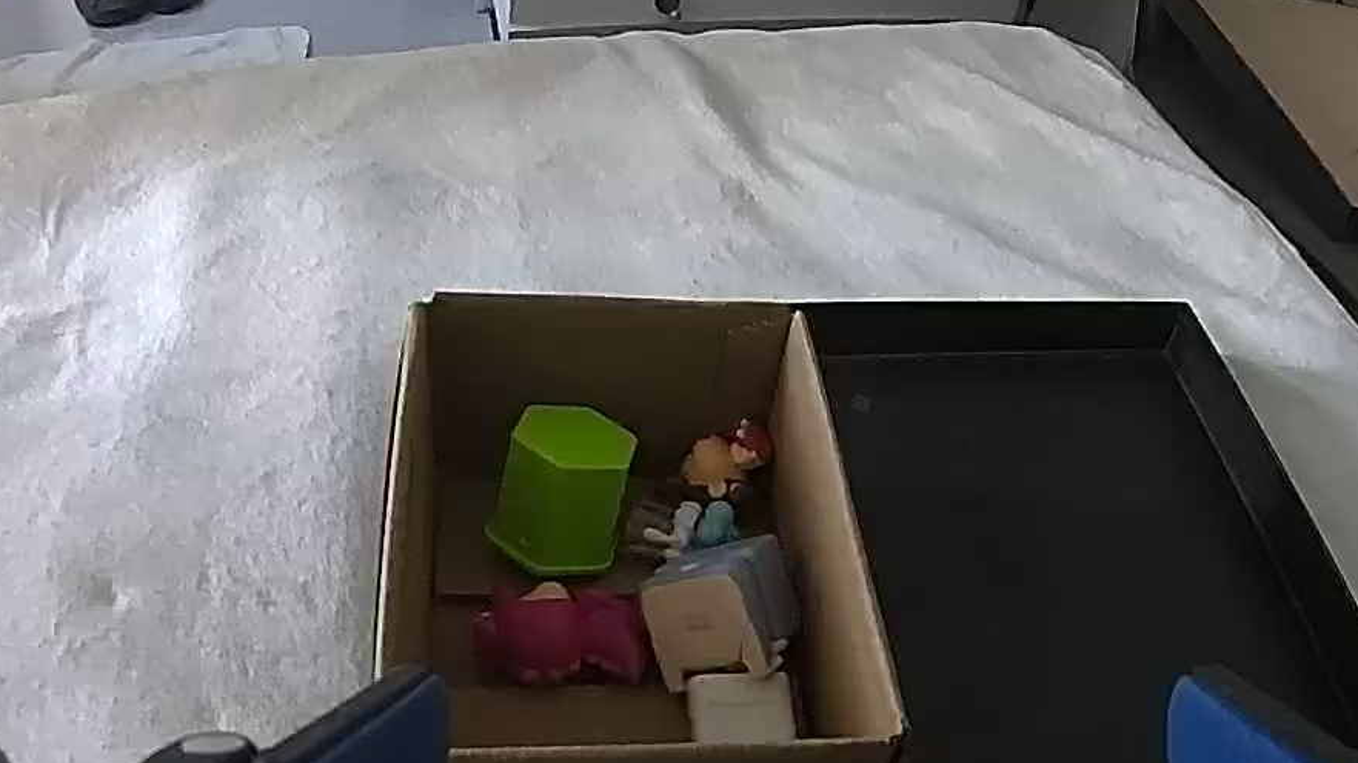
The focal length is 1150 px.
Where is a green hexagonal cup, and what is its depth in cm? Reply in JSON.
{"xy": [562, 493], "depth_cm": 39.0}
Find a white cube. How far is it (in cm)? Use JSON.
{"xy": [744, 708], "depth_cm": 36.0}
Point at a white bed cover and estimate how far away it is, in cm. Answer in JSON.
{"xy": [213, 305], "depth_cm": 53.5}
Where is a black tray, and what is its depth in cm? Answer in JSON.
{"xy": [1075, 520], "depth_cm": 48.9}
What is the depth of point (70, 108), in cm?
67.1
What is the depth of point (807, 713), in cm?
37.5
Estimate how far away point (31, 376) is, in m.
0.48
